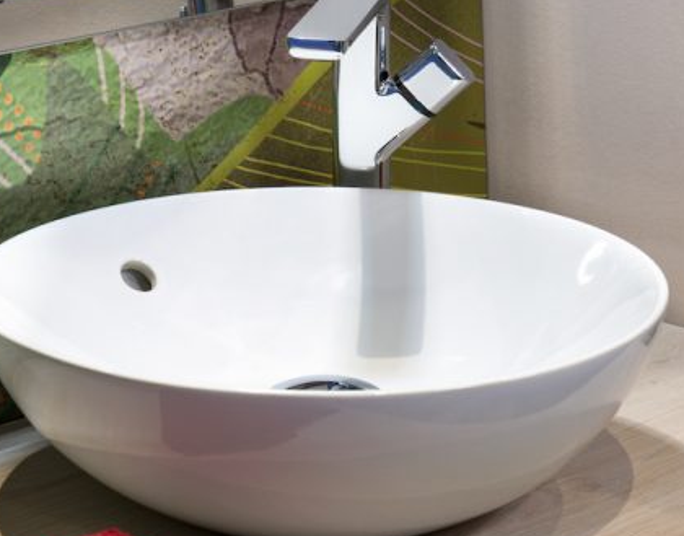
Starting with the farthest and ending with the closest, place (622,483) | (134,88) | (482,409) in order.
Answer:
(134,88), (622,483), (482,409)

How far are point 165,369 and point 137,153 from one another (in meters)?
0.23

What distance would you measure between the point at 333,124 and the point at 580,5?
262 mm

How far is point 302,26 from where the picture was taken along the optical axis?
1293 mm

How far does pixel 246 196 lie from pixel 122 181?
0.11m

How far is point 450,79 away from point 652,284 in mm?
241

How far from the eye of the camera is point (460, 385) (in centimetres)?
102

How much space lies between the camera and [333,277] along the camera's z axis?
1.46 m

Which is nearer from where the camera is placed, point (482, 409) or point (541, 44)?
point (482, 409)

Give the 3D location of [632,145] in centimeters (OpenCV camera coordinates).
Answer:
(28, -12, 157)

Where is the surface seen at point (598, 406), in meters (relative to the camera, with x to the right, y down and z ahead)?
(0.17, 0.09, 1.10)

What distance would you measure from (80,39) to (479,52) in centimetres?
45

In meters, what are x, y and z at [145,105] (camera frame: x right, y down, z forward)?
(-0.17, -0.14, 1.48)

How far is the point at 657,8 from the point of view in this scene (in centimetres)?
151

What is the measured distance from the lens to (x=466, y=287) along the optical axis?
4.66ft

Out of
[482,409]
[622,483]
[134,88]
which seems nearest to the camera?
[482,409]

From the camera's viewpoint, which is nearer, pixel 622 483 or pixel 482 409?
pixel 482 409

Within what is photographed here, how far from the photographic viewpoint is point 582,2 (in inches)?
62.4

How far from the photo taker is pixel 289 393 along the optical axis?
101 centimetres

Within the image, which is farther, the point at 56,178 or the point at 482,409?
the point at 56,178

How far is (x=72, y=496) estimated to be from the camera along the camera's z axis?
1.27 meters

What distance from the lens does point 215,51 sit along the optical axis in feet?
4.98

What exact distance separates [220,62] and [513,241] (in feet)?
1.07
